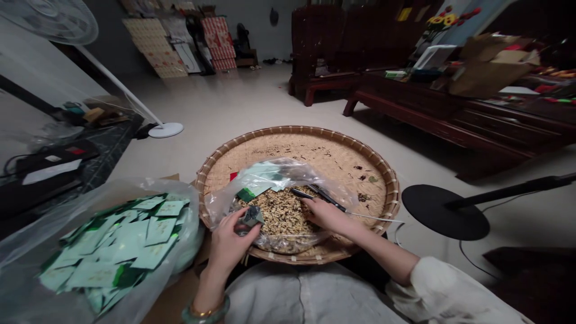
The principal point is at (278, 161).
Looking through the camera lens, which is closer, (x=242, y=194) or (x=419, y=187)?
(x=242, y=194)

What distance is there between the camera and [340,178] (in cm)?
52.8

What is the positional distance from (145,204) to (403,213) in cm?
128.3

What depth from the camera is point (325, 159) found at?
602mm

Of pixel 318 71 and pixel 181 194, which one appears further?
pixel 318 71

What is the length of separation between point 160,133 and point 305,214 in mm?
1871

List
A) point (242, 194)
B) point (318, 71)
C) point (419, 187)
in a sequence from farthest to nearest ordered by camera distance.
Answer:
1. point (318, 71)
2. point (419, 187)
3. point (242, 194)

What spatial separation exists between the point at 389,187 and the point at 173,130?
78.38 inches

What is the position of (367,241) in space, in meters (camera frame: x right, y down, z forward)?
(0.163, 0.194, 0.256)

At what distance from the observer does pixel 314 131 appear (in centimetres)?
68.9

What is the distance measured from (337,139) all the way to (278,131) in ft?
0.964

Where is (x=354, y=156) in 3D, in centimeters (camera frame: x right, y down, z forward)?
(32.7, -2.7, 60.3)

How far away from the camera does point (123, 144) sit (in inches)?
57.96

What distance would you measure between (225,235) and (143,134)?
2050mm

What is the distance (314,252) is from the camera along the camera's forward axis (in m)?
0.351

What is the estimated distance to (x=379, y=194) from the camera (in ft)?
1.513

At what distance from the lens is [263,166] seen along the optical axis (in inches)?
18.78

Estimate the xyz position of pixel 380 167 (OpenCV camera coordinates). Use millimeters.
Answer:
(372, 27, 507)

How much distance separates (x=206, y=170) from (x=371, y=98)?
169.6 cm

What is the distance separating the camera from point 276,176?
1.544 ft

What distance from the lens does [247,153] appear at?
2.231 feet

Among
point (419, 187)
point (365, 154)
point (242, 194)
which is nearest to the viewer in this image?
point (242, 194)

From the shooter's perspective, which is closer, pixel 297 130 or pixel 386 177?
pixel 386 177
